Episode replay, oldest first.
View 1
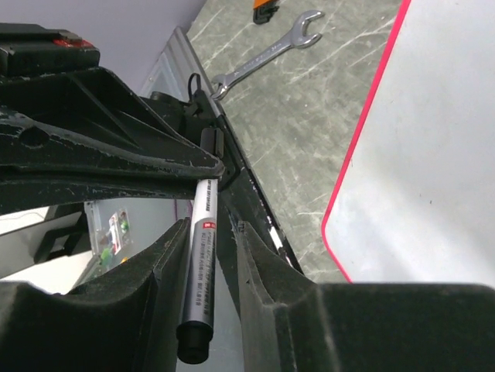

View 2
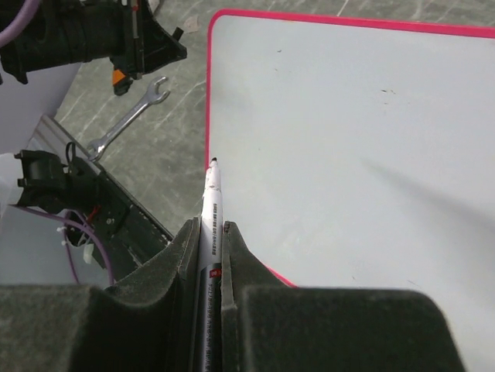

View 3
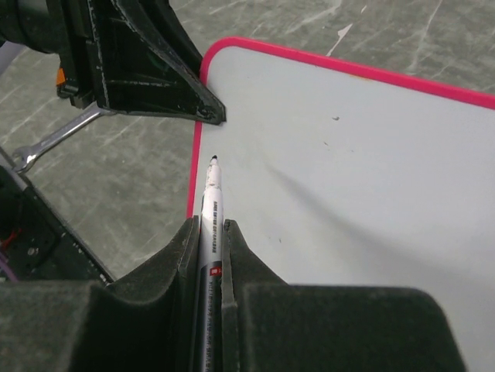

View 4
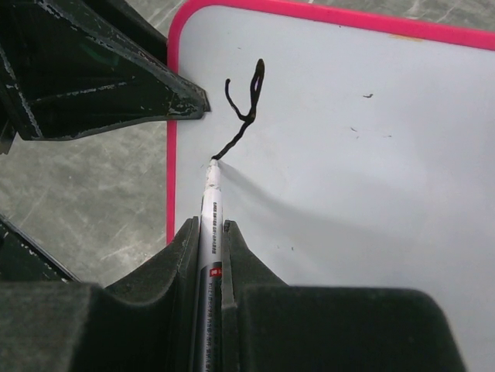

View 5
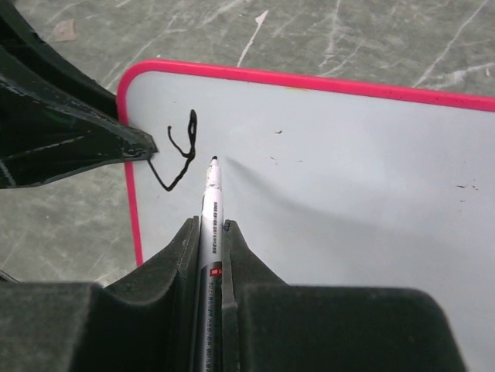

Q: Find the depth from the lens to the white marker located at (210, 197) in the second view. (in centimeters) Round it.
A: 15
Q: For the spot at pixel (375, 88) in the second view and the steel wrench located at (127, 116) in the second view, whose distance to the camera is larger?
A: steel wrench located at (127, 116) in the second view
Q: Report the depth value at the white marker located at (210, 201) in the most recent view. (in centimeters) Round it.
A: 15
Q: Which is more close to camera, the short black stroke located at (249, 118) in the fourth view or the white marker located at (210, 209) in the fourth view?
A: white marker
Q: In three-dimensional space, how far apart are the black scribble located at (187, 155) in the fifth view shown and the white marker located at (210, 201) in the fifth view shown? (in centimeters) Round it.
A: 7
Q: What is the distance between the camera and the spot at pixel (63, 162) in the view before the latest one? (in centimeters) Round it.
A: 36
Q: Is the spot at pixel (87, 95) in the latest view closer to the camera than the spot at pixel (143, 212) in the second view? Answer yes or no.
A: yes
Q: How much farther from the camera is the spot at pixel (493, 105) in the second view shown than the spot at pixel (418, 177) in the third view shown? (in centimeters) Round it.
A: 5
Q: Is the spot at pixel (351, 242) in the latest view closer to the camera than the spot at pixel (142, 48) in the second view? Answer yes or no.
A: yes
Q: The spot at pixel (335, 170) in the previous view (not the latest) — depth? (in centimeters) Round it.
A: 18
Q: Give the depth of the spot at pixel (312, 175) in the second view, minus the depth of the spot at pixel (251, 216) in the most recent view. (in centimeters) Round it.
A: 10
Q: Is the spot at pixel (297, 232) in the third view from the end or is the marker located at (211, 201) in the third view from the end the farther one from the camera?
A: spot at pixel (297, 232) in the third view from the end
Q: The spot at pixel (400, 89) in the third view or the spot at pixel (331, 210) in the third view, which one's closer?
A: spot at pixel (400, 89) in the third view
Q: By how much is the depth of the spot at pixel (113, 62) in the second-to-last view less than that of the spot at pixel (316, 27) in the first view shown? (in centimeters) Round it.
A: 30
